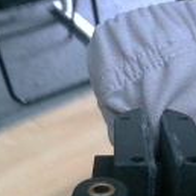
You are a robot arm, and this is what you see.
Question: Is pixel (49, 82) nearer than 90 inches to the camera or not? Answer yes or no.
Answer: yes

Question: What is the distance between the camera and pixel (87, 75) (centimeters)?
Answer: 160.2

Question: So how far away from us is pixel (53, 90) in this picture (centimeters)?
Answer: 153.1

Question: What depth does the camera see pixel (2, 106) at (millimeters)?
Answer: 1473

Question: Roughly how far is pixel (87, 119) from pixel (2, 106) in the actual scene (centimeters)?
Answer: 112.3

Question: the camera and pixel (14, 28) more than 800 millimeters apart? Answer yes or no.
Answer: yes

